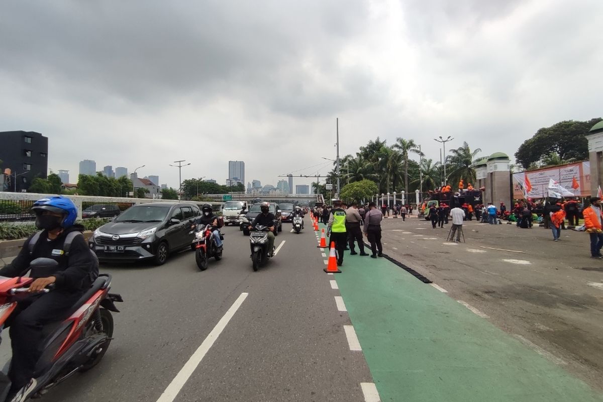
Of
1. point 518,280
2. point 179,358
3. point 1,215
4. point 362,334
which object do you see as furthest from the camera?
point 1,215

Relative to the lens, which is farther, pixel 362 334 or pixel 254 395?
pixel 362 334

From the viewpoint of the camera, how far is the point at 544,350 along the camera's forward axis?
394 cm

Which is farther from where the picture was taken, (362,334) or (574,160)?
(574,160)

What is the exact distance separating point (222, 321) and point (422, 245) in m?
10.8

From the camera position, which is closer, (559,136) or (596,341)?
(596,341)

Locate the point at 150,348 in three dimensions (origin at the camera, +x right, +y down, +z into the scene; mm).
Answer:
(-1736, 1702, 3852)

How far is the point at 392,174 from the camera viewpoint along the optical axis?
173 feet

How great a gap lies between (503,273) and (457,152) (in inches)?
2144

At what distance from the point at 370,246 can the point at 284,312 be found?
252 inches

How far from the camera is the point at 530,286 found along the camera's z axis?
6957 millimetres

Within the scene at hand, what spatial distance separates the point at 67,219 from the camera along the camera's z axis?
3.10 metres

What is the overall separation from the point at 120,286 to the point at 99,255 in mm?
1947

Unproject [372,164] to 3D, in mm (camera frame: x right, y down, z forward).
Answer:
(11436, -5940, 53875)

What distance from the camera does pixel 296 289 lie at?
6.62 metres

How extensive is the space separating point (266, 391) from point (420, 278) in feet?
18.1

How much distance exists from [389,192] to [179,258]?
156ft

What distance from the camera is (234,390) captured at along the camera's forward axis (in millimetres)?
2994

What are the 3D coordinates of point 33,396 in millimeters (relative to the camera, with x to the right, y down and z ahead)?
(-2014, 1470, 2521)

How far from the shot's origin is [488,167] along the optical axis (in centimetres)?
3125

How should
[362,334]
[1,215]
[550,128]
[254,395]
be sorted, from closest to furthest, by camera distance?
[254,395] → [362,334] → [1,215] → [550,128]

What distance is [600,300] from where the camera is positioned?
5.96m

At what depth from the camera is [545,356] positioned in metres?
3.78
